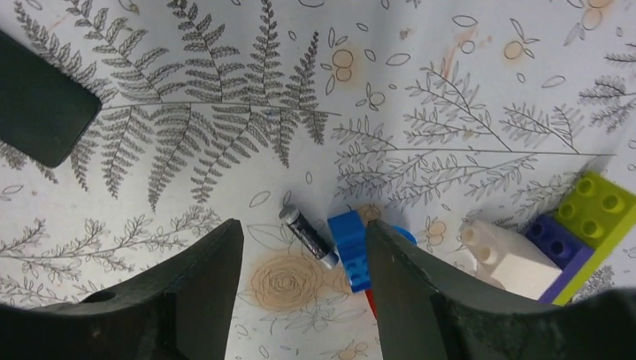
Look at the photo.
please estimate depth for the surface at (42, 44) Roughly 14.0 centimetres from the viewpoint.
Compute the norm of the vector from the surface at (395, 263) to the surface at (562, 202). I'd say 17.2 centimetres.
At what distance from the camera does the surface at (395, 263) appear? The camera is 10.0 centimetres from the surface at (395, 263).
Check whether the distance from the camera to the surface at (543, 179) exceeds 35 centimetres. no
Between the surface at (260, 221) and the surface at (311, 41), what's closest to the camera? That would be the surface at (311, 41).
